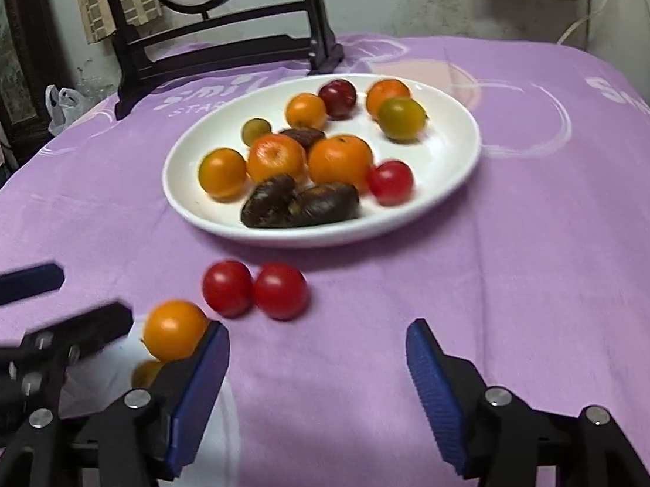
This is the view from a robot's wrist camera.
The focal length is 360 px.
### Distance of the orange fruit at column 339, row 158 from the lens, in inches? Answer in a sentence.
Measured from the camera, the orange fruit at column 339, row 158 is 9.1 in away.

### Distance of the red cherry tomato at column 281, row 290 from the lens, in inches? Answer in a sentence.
Measured from the camera, the red cherry tomato at column 281, row 290 is 7.2 in away.

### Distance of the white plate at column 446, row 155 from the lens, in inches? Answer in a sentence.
Measured from the camera, the white plate at column 446, row 155 is 10.4 in away.

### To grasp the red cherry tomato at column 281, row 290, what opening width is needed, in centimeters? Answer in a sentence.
The red cherry tomato at column 281, row 290 has a width of 2.9 cm.

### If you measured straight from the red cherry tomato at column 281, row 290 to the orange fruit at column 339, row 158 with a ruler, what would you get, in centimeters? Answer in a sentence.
Measured in 3D, the distance from the red cherry tomato at column 281, row 290 to the orange fruit at column 339, row 158 is 9.8 cm.

